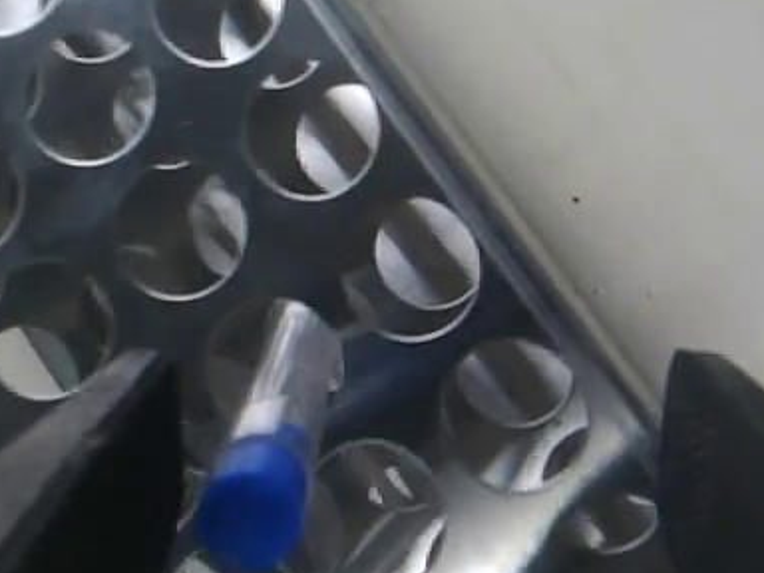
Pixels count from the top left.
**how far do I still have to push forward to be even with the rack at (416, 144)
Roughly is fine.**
4 cm

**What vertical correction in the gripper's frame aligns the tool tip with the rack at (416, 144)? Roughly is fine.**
2 cm up

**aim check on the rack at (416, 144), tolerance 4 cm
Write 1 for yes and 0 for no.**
1

